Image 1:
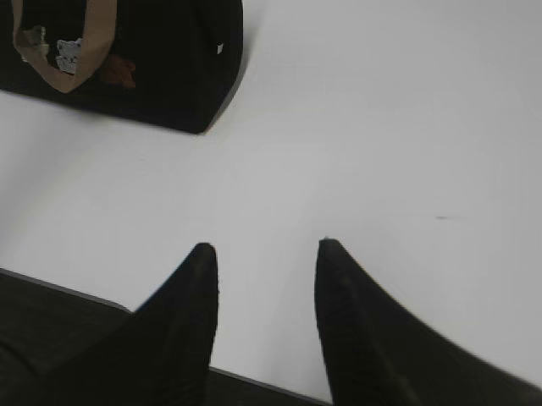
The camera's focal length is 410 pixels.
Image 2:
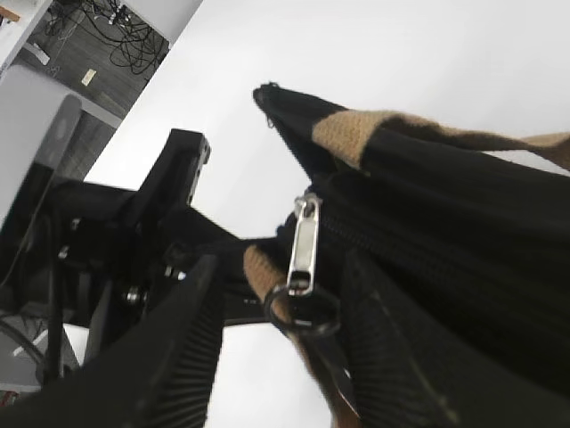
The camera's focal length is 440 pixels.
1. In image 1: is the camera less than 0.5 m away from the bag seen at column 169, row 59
Yes
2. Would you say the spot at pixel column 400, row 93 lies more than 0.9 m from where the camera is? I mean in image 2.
No
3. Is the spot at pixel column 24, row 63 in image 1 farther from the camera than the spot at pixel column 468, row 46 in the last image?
Yes
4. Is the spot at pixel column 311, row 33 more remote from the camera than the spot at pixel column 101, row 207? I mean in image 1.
Yes
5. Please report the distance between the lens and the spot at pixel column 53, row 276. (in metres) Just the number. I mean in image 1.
0.350
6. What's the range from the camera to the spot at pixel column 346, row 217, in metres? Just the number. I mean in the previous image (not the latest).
0.388
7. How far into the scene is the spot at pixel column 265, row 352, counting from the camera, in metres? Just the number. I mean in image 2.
0.329
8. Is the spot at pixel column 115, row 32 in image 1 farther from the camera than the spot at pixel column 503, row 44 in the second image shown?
Yes
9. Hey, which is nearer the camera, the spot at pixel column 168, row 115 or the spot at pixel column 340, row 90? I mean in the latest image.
spot at pixel column 340, row 90
